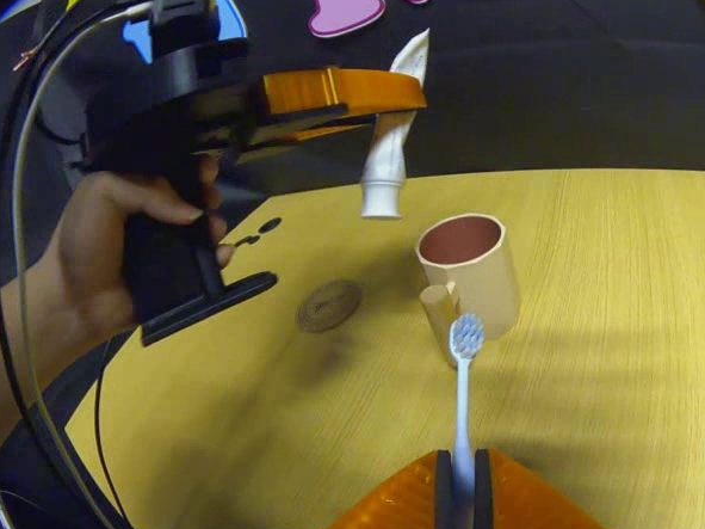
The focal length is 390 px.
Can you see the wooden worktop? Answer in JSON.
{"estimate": true}
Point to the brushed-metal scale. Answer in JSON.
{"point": null}
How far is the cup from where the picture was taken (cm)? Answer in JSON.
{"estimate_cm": 29.0}
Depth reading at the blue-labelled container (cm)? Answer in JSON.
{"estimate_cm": null}
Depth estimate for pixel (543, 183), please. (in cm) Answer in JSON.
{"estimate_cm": 51.2}
